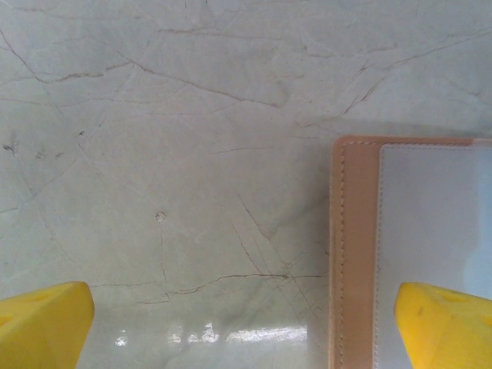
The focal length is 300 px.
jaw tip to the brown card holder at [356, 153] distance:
71 millimeters
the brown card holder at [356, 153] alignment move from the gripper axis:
45 millimeters right, then 31 millimeters up
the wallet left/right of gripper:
right
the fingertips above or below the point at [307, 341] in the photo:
above
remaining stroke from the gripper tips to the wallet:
39 millimeters
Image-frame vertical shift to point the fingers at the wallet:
up
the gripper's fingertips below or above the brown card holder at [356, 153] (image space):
below
